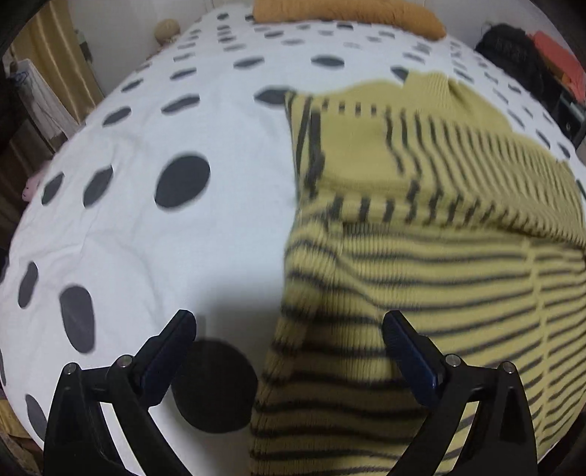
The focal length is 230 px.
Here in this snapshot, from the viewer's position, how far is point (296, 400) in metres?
0.112

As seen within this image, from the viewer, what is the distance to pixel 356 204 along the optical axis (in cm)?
15.5

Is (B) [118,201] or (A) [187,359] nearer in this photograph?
(A) [187,359]

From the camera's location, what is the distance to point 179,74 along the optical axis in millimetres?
361

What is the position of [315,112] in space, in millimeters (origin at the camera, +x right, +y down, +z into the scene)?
(23, -123, 203)

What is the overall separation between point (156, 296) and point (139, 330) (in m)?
0.032

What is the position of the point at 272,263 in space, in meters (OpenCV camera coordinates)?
(-0.015, 0.018, 0.161)

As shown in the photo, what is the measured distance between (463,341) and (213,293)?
18.7 cm

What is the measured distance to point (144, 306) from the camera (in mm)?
147

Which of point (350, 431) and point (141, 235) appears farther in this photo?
point (141, 235)

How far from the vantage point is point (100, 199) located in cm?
20.3

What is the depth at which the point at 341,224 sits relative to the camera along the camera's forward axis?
160 mm

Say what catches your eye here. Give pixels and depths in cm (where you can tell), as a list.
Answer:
- ribbed collar (430,90): 25.9 cm
- striped sweater (424,278): 14.7 cm
- spotted bedcover (144,233): 17.7 cm
- orange pillow (346,11)

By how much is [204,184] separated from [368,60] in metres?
0.412

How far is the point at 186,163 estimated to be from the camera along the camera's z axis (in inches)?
8.40

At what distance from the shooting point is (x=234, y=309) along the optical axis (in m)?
0.147

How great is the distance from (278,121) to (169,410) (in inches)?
11.50

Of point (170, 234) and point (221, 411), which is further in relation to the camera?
point (170, 234)
